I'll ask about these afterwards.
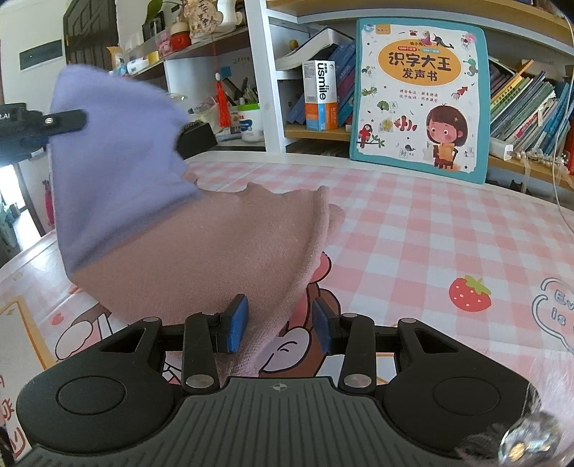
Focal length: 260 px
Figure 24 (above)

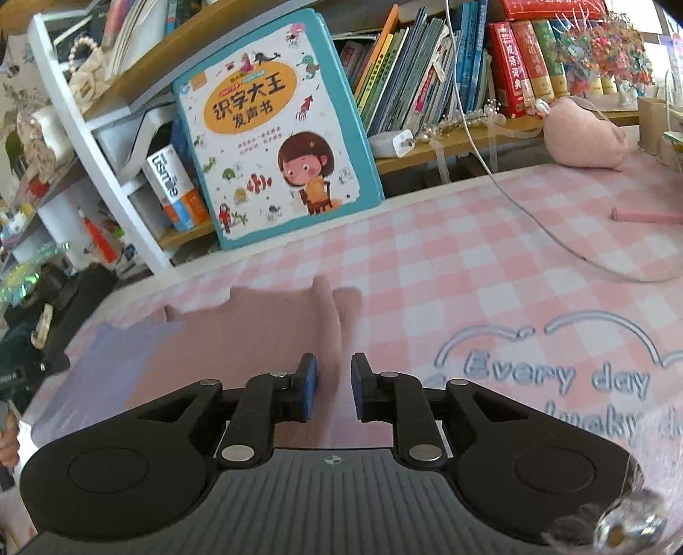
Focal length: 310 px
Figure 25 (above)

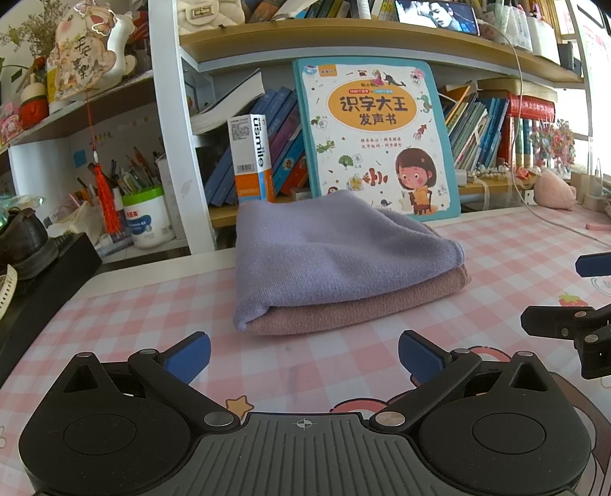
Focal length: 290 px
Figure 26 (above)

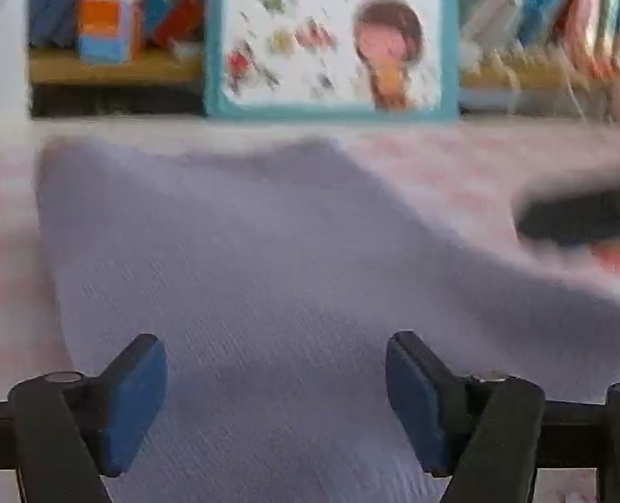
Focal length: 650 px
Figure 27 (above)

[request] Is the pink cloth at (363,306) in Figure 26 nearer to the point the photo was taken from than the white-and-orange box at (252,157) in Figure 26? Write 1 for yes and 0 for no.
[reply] 1
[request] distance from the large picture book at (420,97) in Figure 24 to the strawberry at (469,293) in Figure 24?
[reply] The distance of the large picture book at (420,97) in Figure 24 from the strawberry at (469,293) in Figure 24 is about 13.3 inches.
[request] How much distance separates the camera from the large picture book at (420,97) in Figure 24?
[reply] Looking through the camera, the large picture book at (420,97) in Figure 24 is about 13.6 inches away.
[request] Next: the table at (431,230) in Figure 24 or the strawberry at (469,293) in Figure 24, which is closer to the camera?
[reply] From the camera's viewpoint, the closer of the table at (431,230) in Figure 24 and the strawberry at (469,293) in Figure 24 is the strawberry.
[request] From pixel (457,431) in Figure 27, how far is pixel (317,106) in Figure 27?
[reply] As the crow flies, pixel (457,431) in Figure 27 to pixel (317,106) in Figure 27 is 19.3 inches.
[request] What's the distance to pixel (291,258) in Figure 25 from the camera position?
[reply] The camera sees pixel (291,258) in Figure 25 at a depth of 13.6 inches.
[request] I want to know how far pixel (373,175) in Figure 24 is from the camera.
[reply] The z-distance from the camera to pixel (373,175) in Figure 24 is 14.8 inches.
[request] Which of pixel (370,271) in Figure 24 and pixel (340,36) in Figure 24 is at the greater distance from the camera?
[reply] Between pixel (340,36) in Figure 24 and pixel (370,271) in Figure 24, the one that lies farther from the camera is pixel (340,36) in Figure 24.
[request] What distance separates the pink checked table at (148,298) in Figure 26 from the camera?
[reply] Looking through the camera, the pink checked table at (148,298) in Figure 26 is about 12.0 inches away.
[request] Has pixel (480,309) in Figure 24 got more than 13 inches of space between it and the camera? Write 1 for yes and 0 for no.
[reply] 0
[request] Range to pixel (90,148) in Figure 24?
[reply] Pixel (90,148) in Figure 24 sits 7.0 inches from the camera.
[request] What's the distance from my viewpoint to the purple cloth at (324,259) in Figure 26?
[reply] From the lens, the purple cloth at (324,259) in Figure 26 is about 8.9 inches away.
